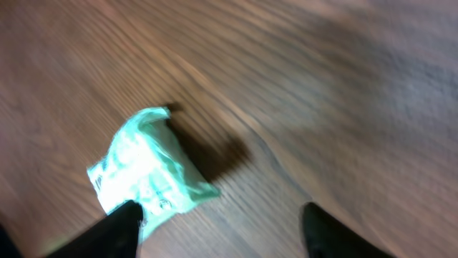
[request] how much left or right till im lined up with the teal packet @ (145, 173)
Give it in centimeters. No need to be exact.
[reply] left 5 cm
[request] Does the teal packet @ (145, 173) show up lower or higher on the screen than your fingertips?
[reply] higher
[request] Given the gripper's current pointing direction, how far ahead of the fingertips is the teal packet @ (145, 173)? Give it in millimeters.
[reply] about 41 mm
